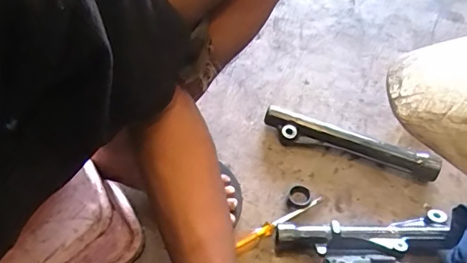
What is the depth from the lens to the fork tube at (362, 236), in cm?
66.5
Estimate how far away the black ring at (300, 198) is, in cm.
72.4
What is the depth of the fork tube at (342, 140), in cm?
74.1
